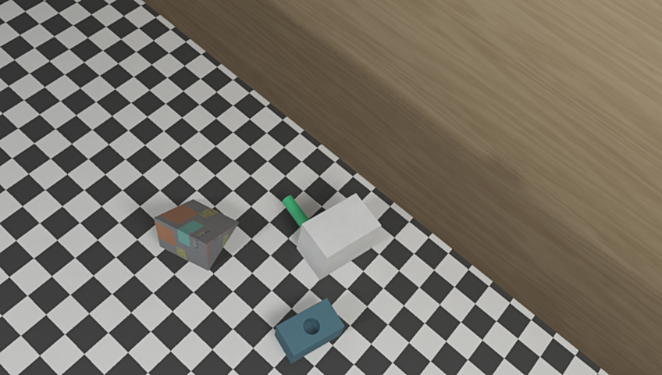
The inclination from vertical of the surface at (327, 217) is 90 deg.
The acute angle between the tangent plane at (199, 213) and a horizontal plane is 45 deg.
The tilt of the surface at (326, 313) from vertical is 90 deg.
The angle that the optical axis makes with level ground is 59 deg.
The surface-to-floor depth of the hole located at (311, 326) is 1 cm.
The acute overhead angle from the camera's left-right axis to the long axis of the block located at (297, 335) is 32 deg.
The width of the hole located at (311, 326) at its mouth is 2 cm.
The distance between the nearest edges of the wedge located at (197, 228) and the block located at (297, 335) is 11 cm.
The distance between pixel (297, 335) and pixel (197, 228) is 16 cm.
